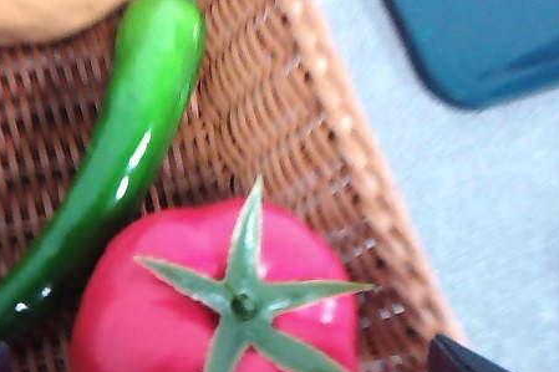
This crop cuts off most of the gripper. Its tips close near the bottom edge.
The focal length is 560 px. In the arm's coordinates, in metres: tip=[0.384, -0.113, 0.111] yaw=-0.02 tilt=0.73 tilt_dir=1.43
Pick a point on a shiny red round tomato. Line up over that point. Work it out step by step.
Shiny red round tomato: pixel (216, 356)
Spot straight below the gripper: (225, 356)
Error right in the picture ~ -0.002 m
Error up in the picture ~ 0.000 m
Picture right, in the arm's axes = (cos(yaw), sin(yaw)) = (cos(-0.02), sin(-0.02)) = (1.000, -0.020)
Picture up, in the arm's axes = (-sin(yaw), cos(yaw)) = (0.020, 1.000)
Move = error right * picture right + error up * picture up = -0.002 * (1.000, -0.020) + 0.000 * (0.020, 1.000) = (-0.002, 0.000) m
Target = tip + move = (0.384, -0.113) + (-0.002, 0.000) = (0.382, -0.113) m
Length of the move = sqrt((-0.002)**2 + 0.000**2) = 0.002 m
Lined up before the move (within 0.02 m)? 0.002 < 0.02, so yes
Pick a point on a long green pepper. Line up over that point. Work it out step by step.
Long green pepper: pixel (84, 205)
Spot straight below the gripper: (225, 356)
Error right in the picture ~ -0.040 m
Error up in the picture ~ 0.051 m
Picture right, in the arm's axes = (cos(yaw), sin(yaw)) = (cos(-0.02), sin(-0.02)) = (1.000, -0.020)
Picture up, in the arm's axes = (-sin(yaw), cos(yaw)) = (0.020, 1.000)
Move = error right * picture right + error up * picture up = -0.040 * (1.000, -0.020) + 0.051 * (0.020, 1.000) = (-0.039, 0.052) m
Target = tip + move = (0.384, -0.113) + (-0.039, 0.052) = (0.345, -0.061) m
Length of the move = sqrt((-0.039)**2 + 0.052**2) = 0.065 m
Lined up before the move (within 0.02 m)? 0.065 >= 0.02, so no
